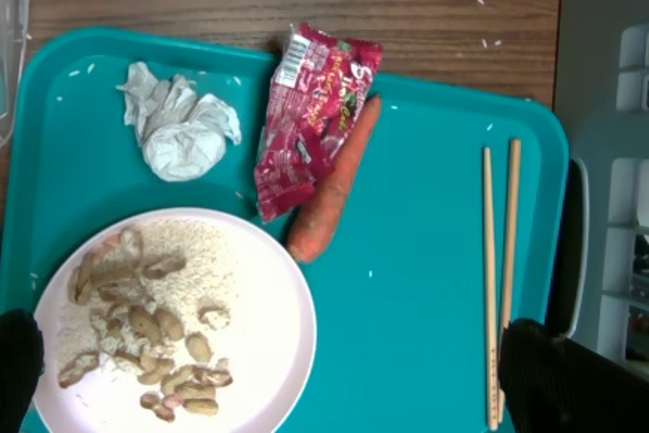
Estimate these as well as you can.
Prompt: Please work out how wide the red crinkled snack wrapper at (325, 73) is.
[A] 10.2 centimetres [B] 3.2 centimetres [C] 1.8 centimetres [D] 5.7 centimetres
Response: D

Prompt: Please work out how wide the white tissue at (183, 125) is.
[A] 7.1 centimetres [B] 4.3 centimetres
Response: A

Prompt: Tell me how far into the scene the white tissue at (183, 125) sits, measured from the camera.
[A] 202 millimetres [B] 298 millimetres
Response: B

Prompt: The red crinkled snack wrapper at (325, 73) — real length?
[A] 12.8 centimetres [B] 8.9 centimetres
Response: A

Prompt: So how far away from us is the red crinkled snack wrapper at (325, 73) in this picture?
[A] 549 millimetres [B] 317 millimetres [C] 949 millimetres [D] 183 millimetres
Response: B

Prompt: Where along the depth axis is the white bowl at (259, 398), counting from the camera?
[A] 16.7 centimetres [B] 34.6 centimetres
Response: B

